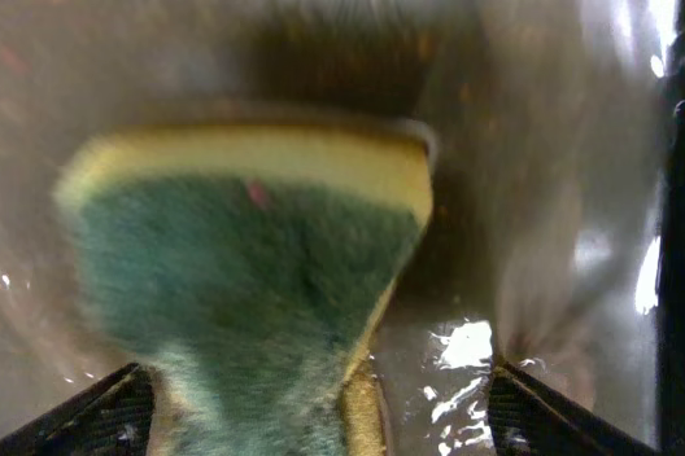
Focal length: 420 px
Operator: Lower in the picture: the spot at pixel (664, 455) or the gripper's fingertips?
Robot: The spot at pixel (664, 455)
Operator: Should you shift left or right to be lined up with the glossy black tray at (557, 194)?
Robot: Right
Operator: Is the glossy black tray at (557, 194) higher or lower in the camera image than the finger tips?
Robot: Higher
